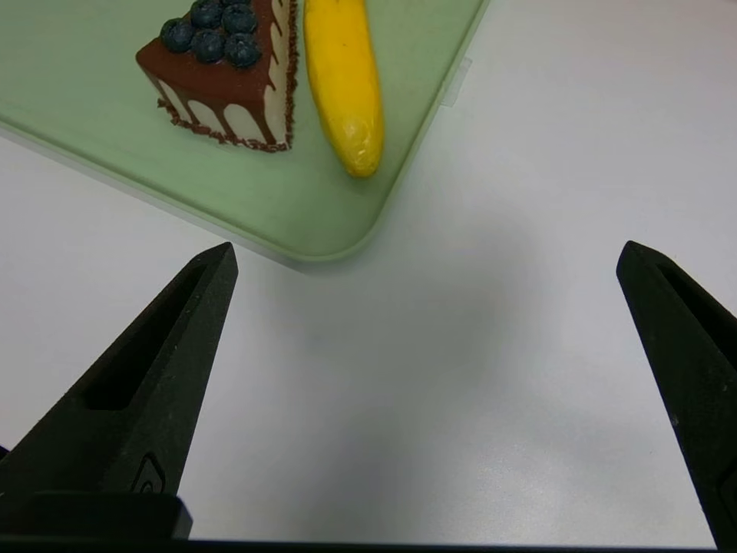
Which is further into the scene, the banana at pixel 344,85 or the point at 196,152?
The point at 196,152 is the more distant one.
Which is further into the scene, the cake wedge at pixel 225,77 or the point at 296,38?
The point at 296,38 is the more distant one.
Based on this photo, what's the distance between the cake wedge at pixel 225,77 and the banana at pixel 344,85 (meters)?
It's about 0.054 meters.
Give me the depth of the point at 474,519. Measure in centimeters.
Maybe 21.8 centimeters.
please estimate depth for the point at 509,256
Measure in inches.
That's 9.6 inches.
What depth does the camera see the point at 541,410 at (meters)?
It's about 0.225 meters away.
